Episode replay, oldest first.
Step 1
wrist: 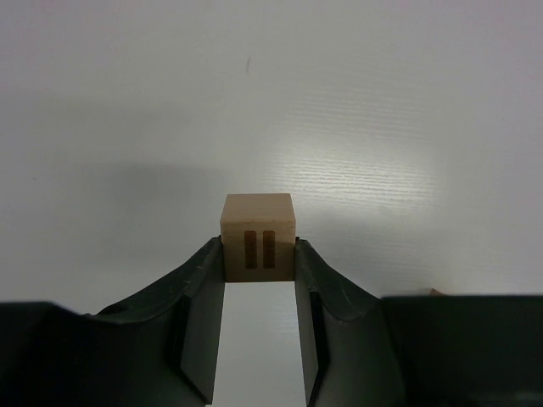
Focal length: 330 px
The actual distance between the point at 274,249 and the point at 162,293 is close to 62 mm.
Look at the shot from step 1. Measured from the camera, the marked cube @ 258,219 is 133 mm away.
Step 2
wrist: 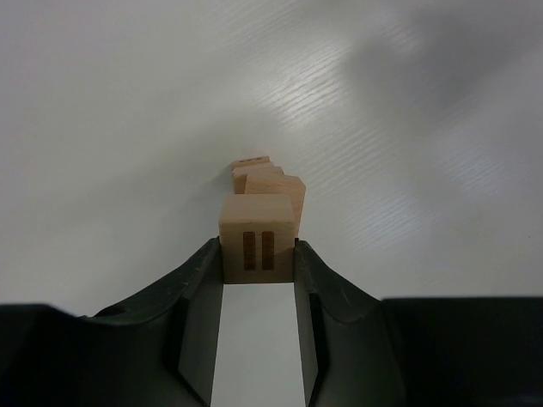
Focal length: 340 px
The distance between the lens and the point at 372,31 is 258 mm.
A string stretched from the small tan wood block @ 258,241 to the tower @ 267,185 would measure 54 mm.
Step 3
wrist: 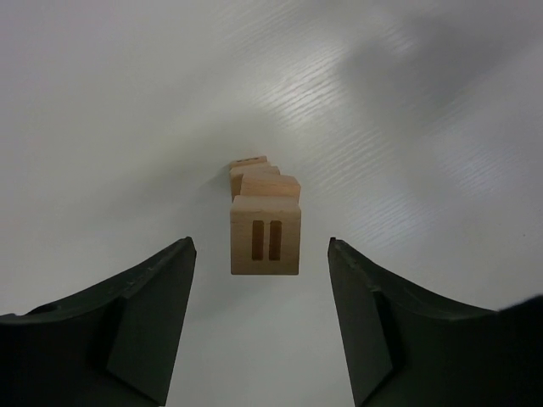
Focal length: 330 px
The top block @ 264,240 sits 136 mm from the camera.
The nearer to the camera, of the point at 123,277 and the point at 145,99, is the point at 123,277.
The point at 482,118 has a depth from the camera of 276 mm.
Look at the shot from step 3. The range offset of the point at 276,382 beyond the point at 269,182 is 165 mm.
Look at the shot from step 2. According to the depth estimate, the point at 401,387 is 34 mm from the camera.
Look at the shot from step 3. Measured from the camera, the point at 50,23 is 251 mm away.
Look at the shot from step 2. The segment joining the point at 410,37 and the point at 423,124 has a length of 68 mm.
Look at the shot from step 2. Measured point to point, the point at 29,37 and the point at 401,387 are 329 mm apart.
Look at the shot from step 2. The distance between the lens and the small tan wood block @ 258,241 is 137 mm.
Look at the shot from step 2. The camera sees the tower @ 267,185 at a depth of 184 mm.
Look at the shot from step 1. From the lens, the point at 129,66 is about 286 mm away.
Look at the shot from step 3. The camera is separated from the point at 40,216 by 286 mm.
